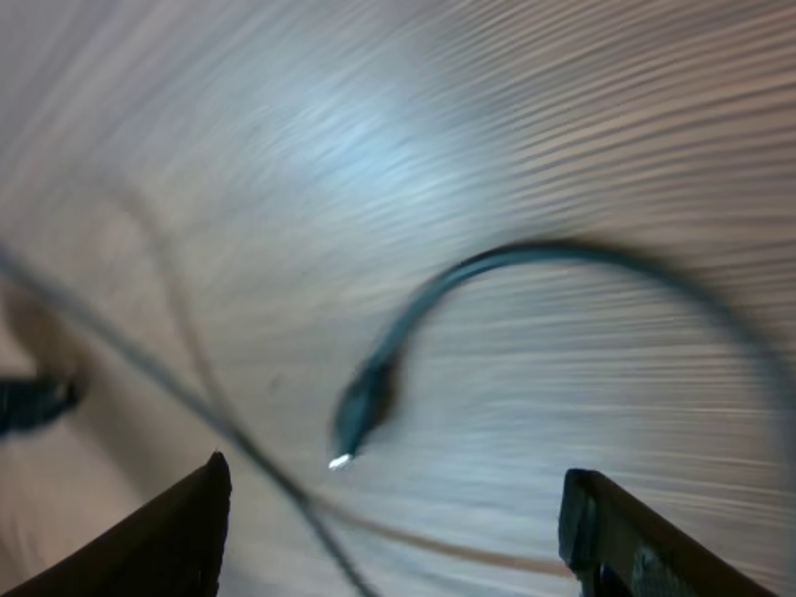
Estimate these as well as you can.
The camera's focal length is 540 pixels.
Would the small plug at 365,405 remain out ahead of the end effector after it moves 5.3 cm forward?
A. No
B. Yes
B
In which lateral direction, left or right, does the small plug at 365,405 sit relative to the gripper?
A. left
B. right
A
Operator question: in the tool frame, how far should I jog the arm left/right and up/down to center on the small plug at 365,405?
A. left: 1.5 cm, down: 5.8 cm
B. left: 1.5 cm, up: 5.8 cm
A
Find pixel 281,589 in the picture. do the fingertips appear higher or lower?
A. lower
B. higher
B
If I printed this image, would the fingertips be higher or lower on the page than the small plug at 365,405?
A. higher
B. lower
B
